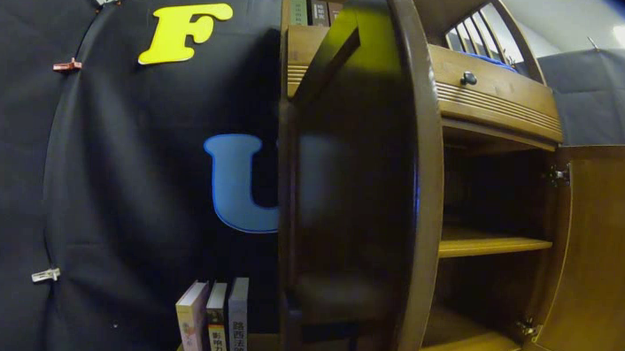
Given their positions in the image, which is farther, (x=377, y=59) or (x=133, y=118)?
(x=133, y=118)

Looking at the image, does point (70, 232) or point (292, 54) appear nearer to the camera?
point (292, 54)

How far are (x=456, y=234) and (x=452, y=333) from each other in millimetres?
297

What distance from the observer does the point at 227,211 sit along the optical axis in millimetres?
715

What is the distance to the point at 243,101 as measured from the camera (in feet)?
2.469

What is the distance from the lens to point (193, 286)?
0.534 m

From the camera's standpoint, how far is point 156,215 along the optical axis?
0.679m

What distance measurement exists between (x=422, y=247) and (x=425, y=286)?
16 mm

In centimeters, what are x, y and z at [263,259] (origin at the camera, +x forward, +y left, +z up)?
(72.5, 13.2, -25.7)

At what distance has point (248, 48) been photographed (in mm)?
777

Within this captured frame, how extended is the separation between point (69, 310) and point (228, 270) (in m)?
0.544

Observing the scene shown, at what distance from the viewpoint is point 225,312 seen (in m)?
0.438

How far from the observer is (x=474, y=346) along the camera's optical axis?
0.459 metres

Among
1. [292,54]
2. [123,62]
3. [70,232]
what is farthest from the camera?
[123,62]

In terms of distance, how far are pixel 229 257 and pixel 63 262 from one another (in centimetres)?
52.0

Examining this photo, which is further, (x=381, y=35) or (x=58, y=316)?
(x=58, y=316)

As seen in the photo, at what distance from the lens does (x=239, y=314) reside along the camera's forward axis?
17.39 inches

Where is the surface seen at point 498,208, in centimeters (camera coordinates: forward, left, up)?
(62.1, -48.8, -7.0)

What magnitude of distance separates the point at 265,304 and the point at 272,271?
0.118 meters

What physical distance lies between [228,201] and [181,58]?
1.706 feet

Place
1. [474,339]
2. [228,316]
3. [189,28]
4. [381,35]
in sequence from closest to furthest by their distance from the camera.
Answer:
[381,35]
[228,316]
[474,339]
[189,28]

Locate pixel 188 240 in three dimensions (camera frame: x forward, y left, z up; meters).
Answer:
(0.694, 0.337, -0.191)

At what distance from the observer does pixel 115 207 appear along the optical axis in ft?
2.121
